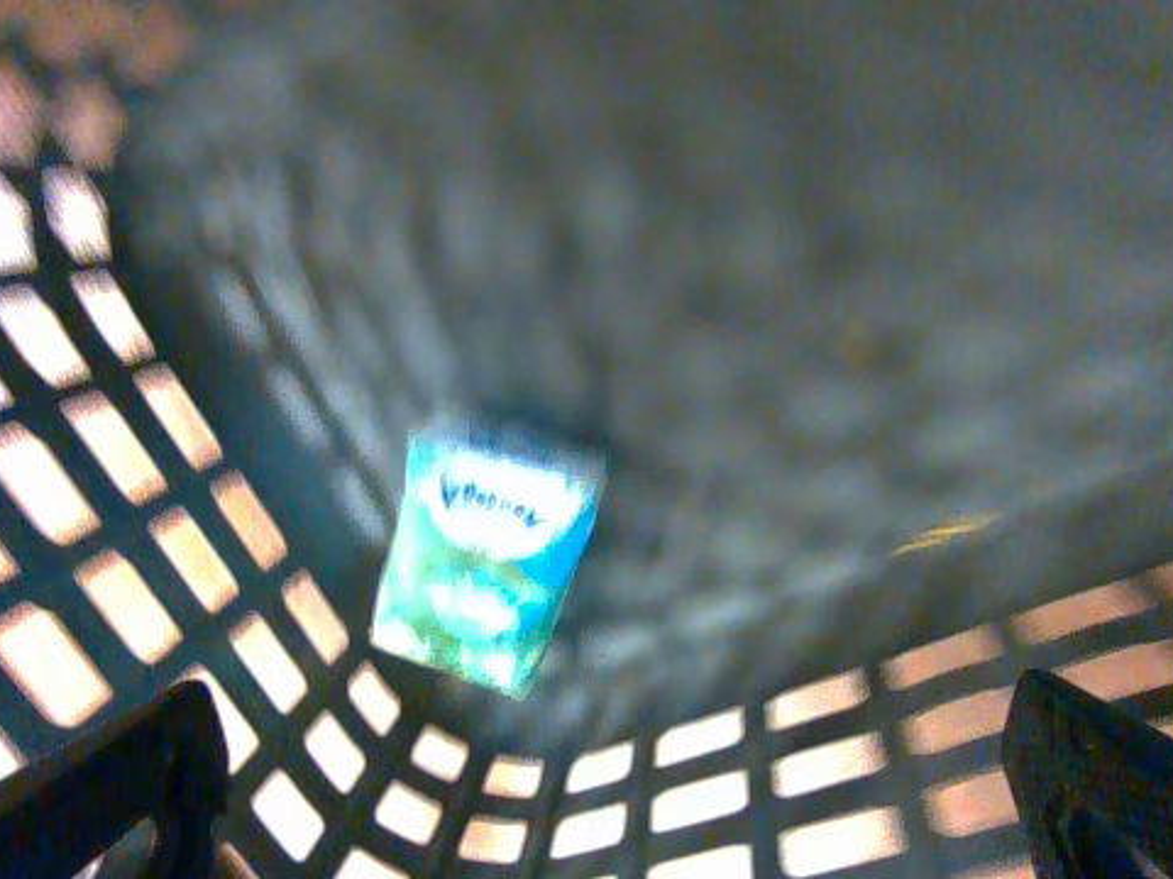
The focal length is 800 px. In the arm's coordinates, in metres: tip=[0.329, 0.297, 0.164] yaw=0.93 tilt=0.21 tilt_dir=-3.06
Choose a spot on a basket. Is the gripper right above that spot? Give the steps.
Basket: pixel (98, 550)
Spot straight below the gripper: (687, 412)
Error right in the image ≈ -0.138 m
Error up in the image ≈ -0.023 m
Image right, in the arm's axes = (cos(yaw), sin(yaw)) = (cos(0.93), sin(0.93)) = (0.598, 0.802)
Image up, in the arm's axes = (-sin(yaw), cos(yaw)) = (-0.802, 0.598)
Move = error right × image right + error up × image up = -0.138 × (0.598, 0.802) + (-0.023) × (-0.802, 0.598) = (-0.064, -0.124) m
Goal = tip + move = (0.329, 0.297) + (-0.064, -0.124) = (0.265, 0.173) m
Length of the move = √((-0.064)² + (-0.124)²) = 0.140 m
Lined up (within 0.02 m)? 0.140 ≥ 0.02, so no
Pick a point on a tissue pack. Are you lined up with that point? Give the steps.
Tissue pack: pixel (497, 521)
Spot straight below the gripper: (687, 412)
Error right in the image ≈ -0.049 m
Error up in the image ≈ -0.026 m
Image right, in the arm's axes = (cos(yaw), sin(yaw)) = (cos(0.93), sin(0.93)) = (0.598, 0.802)
Image up, in the arm's axes = (-sin(yaw), cos(yaw)) = (-0.802, 0.598)
Move = error right × image right + error up × image up = -0.049 × (0.598, 0.802) + (-0.026) × (-0.802, 0.598) = (-0.008, -0.055) m
Goal = tip + move = (0.329, 0.297) + (-0.008, -0.055) = (0.321, 0.242) m
Length of the move = √((-0.008)² + (-0.055)²) = 0.056 m
Lined up (within 0.02 m)? 0.056 ≥ 0.02, so no
